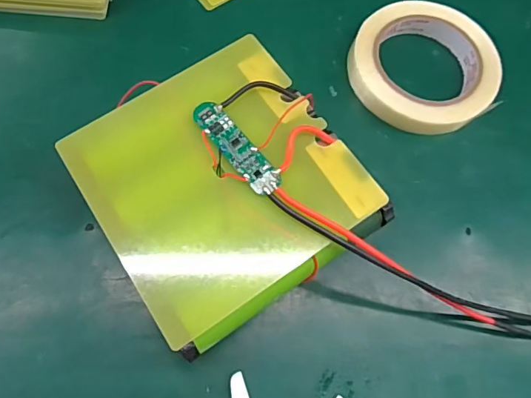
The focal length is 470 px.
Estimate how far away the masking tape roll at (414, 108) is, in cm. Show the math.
Opposite edges: (346, 67), (502, 67)
Physical span ≈ 12.5 cm
Span in the image = 502 − 346 = 156 px
Depth = focal length × physical span ÷ span in the image = 470 × 12.5 ÷ 156 = 37.7 cm
